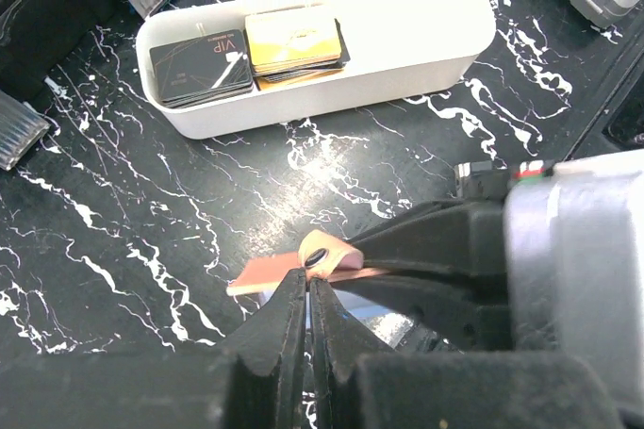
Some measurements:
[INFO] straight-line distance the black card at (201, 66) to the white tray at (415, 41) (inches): 9
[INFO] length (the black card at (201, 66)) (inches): 3
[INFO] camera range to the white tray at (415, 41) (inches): 18
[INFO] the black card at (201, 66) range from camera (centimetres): 38
